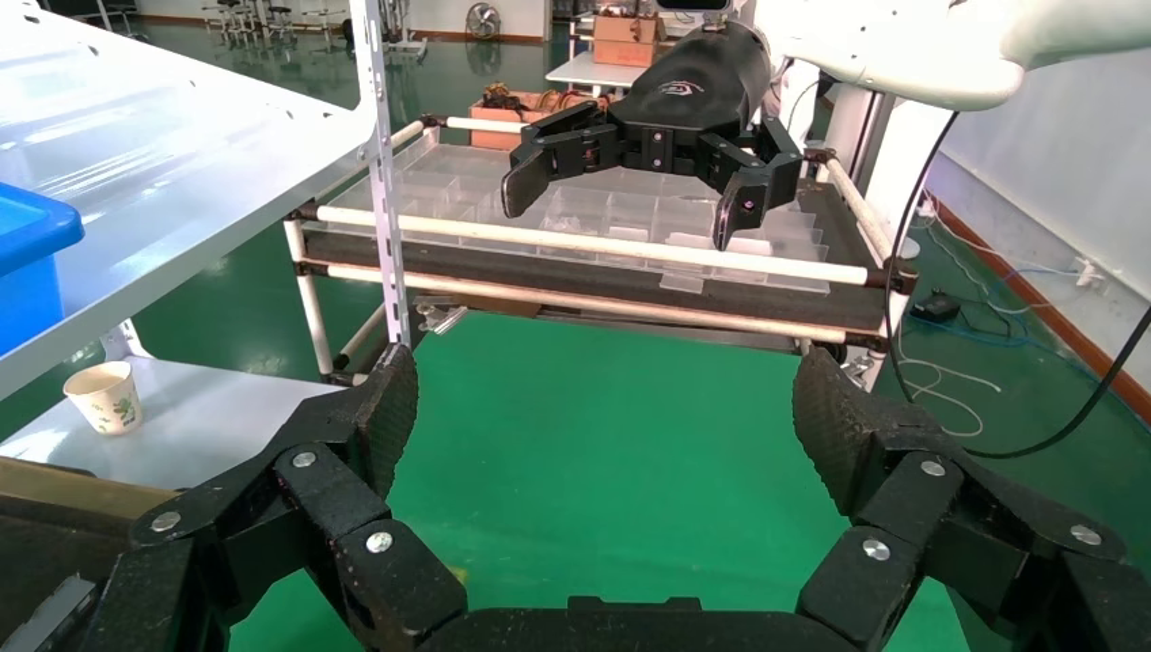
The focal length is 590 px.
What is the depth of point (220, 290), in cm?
239.2
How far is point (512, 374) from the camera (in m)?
0.76
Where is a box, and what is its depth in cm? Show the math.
Position in the image: (629, 37)
Edge pixels: (594, 41), (658, 42)
Apparent span = √((658 - 594)² + (42 - 41)²) = 64 px
True span ≈ 45.5 cm
Distance = focal length × true span / apparent span = 590 × 45.5 / 64 = 419.5 cm
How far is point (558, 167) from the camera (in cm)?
32.2
